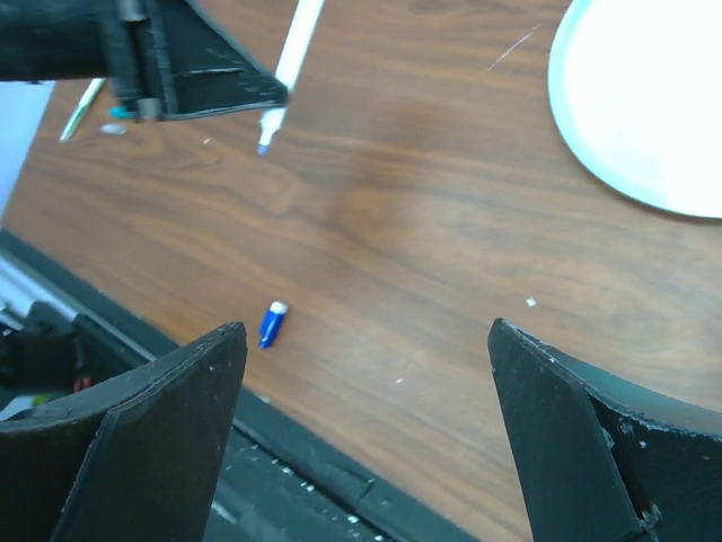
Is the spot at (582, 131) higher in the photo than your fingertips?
yes
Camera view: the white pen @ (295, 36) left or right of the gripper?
left
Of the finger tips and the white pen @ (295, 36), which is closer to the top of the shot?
the white pen @ (295, 36)
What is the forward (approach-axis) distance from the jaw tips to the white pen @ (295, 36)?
approx. 21.9 cm
